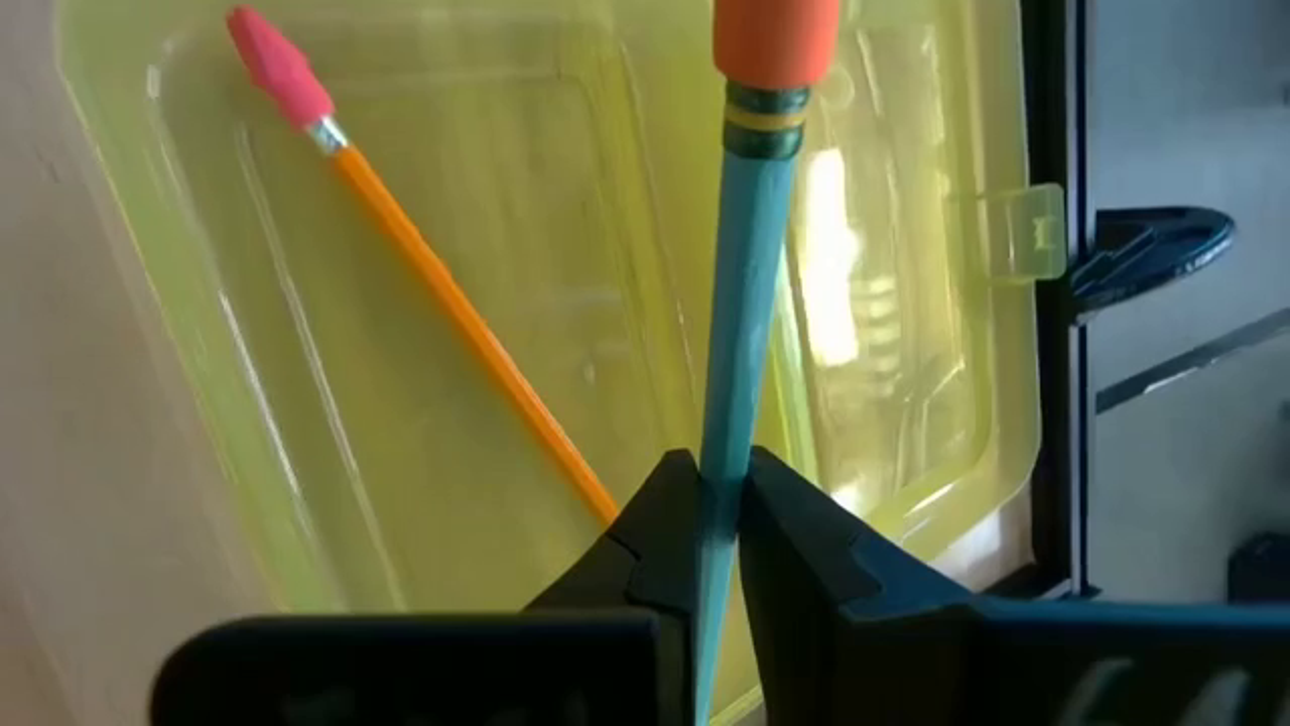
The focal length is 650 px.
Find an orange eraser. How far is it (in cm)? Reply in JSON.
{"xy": [772, 33], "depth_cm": 6.2}
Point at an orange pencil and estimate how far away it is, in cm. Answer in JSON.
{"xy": [275, 61], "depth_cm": 14.0}
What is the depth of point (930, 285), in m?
0.270
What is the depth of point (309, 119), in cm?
14.6
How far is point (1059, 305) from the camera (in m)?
0.287
